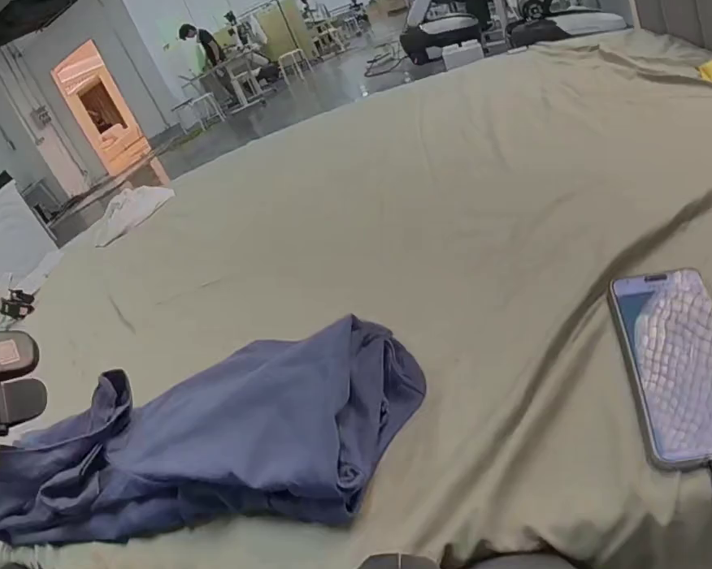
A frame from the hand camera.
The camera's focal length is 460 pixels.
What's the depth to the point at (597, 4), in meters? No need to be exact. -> 3.39 meters
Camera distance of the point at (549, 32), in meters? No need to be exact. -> 2.24 meters
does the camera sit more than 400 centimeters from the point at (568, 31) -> no
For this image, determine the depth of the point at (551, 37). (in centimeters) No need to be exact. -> 226 centimeters
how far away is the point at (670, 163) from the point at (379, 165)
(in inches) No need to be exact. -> 16 inches
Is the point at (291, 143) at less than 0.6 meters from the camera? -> no
